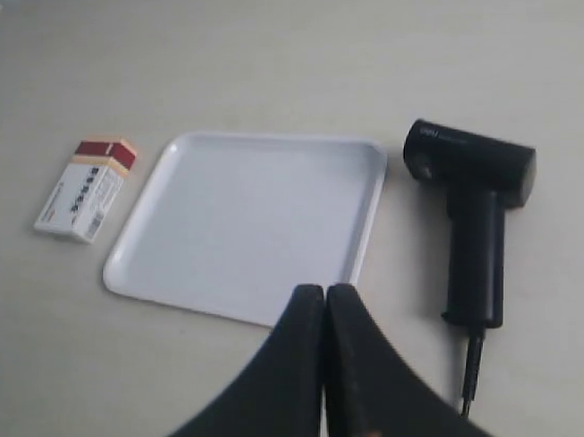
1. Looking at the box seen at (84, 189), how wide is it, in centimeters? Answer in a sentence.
The true width of the box seen at (84, 189) is 6.3 centimeters.
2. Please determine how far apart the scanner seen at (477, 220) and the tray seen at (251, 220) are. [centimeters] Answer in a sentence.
In the real scene, the scanner seen at (477, 220) and the tray seen at (251, 220) are separated by 21.8 centimeters, point to point.
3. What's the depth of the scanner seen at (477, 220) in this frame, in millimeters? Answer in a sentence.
Looking through the camera, the scanner seen at (477, 220) is about 382 millimeters away.
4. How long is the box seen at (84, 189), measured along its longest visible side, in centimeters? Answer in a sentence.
The estimate for the length of the box seen at (84, 189) is 11.5 centimeters.
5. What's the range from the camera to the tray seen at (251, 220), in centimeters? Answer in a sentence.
The tray seen at (251, 220) lies at roughly 50.1 centimeters from the camera.
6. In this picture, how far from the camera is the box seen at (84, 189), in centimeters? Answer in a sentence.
Relative to the camera, the box seen at (84, 189) sits at a depth of 55.1 centimeters.
